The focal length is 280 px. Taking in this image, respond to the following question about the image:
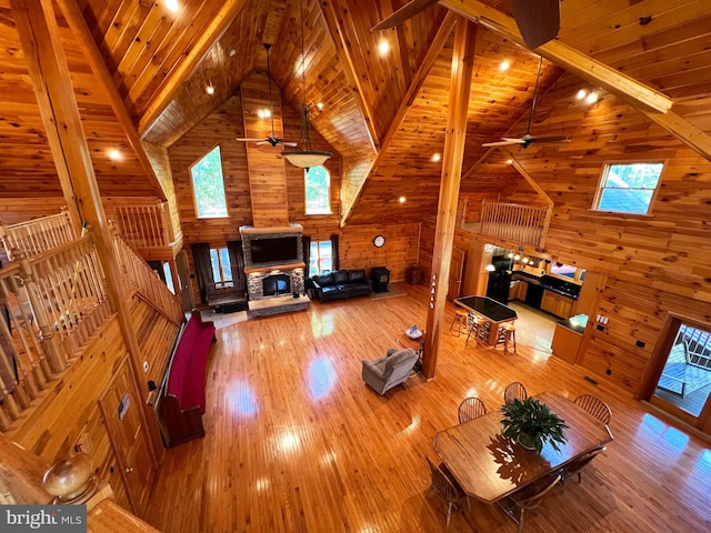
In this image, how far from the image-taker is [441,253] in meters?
4.69

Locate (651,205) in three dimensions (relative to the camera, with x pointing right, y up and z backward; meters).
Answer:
(4.86, 0.99, -4.57)

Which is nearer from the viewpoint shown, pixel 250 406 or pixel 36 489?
pixel 36 489

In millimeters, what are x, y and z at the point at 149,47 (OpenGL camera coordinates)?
(-2667, 2839, -3602)

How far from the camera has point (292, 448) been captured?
3.99 metres

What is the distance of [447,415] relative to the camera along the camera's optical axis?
4566 mm

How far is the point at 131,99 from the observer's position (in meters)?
4.26

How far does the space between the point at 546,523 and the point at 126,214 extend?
27.0 feet

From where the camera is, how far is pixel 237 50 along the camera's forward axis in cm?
498

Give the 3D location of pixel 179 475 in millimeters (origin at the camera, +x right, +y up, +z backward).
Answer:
(-2282, -2714, -3607)

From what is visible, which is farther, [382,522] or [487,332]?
[487,332]

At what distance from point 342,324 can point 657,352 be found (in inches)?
240

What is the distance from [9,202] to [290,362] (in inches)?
228

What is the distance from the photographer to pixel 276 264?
811 cm

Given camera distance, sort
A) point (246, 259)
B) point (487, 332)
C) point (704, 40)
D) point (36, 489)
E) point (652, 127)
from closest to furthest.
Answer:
1. point (36, 489)
2. point (704, 40)
3. point (652, 127)
4. point (487, 332)
5. point (246, 259)

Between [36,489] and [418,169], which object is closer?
[36,489]

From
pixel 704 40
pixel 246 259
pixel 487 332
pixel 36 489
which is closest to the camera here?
pixel 36 489

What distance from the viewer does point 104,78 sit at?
3709 mm

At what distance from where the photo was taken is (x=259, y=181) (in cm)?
739

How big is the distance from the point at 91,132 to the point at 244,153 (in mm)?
3544

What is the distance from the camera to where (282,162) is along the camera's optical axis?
748 centimetres

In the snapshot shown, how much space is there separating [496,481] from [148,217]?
7159 mm

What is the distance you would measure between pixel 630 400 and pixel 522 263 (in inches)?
180
